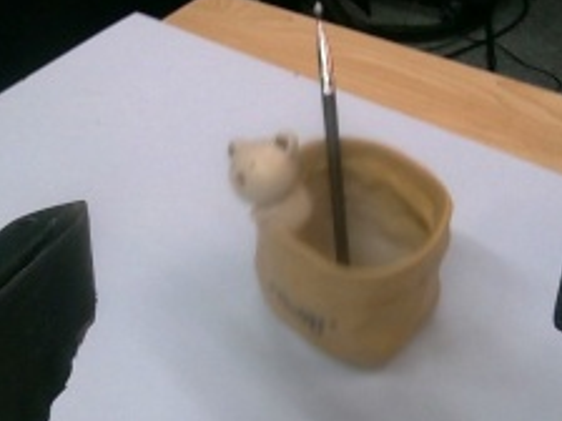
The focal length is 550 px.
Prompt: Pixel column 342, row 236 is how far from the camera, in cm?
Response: 23.0

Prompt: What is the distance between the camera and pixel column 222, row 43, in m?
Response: 0.485

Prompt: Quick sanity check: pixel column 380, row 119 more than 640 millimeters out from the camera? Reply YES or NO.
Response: NO

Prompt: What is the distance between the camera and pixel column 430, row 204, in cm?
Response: 22.1

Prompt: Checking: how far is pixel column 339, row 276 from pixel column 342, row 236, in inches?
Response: 1.5

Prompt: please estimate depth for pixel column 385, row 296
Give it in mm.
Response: 203

